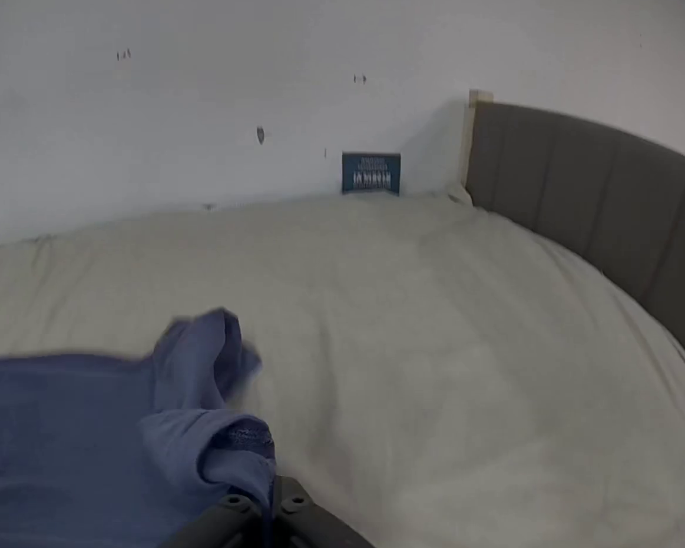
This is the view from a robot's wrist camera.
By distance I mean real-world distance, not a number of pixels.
distance the point at (72, 517) to the point at (41, 154) - 99.6 cm
the point at (379, 397) depth estimate - 28.8 cm
distance between the point at (529, 506) and the point at (379, 397) - 16.4 cm
range the point at (222, 508) to the point at (257, 239) - 55.8 cm
the point at (222, 508) observed depth - 7.2 cm
camera range to the point at (257, 239) - 60.0 cm
closest between the point at (529, 506) and the point at (72, 517) - The point at (72, 517)
